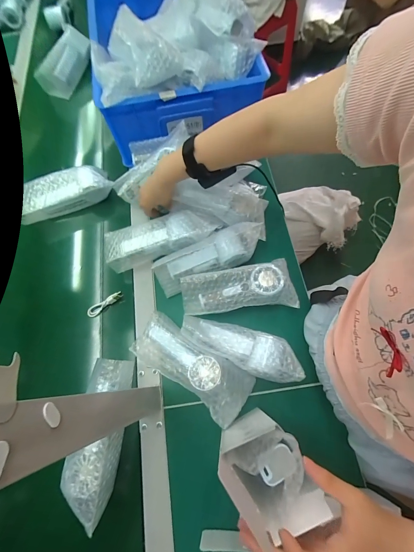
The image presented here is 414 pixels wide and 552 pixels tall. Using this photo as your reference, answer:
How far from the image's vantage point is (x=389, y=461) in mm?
334

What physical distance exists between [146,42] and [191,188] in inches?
9.87

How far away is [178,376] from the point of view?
415 mm

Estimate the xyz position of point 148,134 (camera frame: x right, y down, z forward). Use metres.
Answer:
(-0.124, -0.301, 0.555)

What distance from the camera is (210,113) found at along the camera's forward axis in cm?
54.4

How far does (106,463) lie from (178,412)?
125mm

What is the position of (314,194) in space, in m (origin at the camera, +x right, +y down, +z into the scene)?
(0.491, -0.372, 1.189)

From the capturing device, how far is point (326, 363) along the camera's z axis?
37.5 centimetres

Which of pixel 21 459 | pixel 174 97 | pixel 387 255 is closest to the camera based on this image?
pixel 21 459

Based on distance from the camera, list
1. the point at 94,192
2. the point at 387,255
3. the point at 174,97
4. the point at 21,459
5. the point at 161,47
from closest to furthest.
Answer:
the point at 21,459
the point at 387,255
the point at 161,47
the point at 174,97
the point at 94,192

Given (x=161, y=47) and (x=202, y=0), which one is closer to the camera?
(x=161, y=47)

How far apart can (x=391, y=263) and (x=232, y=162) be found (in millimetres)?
261

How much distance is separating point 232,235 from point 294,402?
30.9 centimetres

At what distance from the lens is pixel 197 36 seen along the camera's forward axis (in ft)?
1.624

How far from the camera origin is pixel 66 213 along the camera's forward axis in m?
0.609

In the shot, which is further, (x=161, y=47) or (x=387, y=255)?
(x=161, y=47)

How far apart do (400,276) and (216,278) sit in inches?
11.08

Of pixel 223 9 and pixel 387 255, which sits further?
pixel 223 9

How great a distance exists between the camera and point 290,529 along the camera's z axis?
233 mm

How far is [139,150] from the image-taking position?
1.884 ft

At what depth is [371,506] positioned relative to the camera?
9.53 inches

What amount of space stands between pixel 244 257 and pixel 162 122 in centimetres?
33.6

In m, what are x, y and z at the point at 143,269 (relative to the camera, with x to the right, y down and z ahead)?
(-0.132, -0.014, 0.537)
